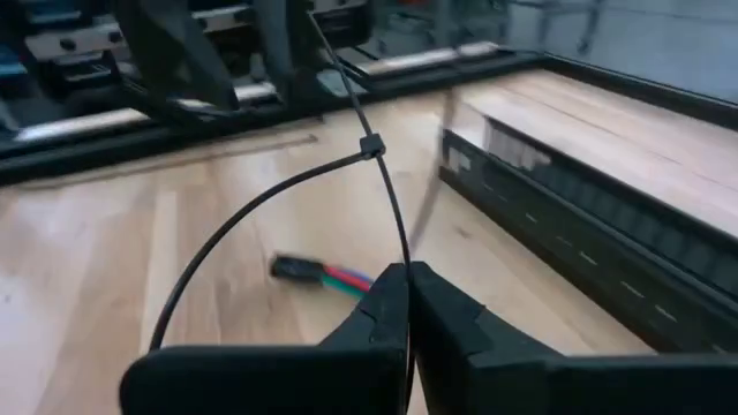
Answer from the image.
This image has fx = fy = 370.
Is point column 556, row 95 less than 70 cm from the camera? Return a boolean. true
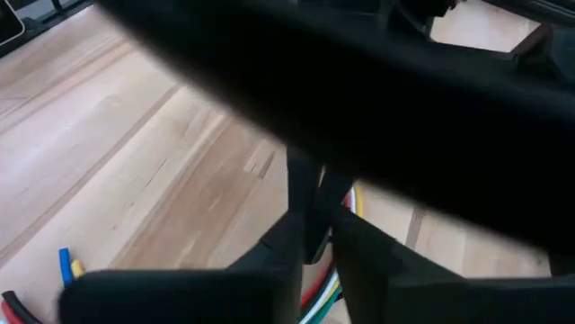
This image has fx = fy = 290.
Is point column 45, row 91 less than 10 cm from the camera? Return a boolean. false
